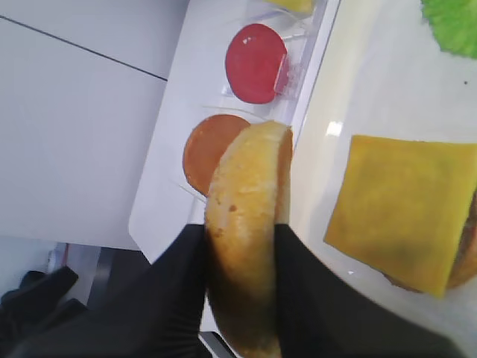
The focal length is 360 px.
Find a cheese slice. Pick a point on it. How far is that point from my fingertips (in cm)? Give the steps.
Where the fingertips would meet: at (239, 242), depth ~ 12.2 cm
Cheese slice: at (401, 212), depth ~ 22.4 cm
Ahead = object depth - fingertip depth = 22.4 - 12.2 = 10.2 cm
Right of the fingertips ~ 9.9 cm
Down from the fingertips ~ 0.2 cm
Straight-line distance = sqrt(ahead**2 + right**2 + down**2) = sqrt(10.2**2 + 9.9**2 + 0.2**2) = 14.2 cm
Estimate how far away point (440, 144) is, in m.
0.21
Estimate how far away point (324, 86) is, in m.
0.34
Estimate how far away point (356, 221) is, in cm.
24.9
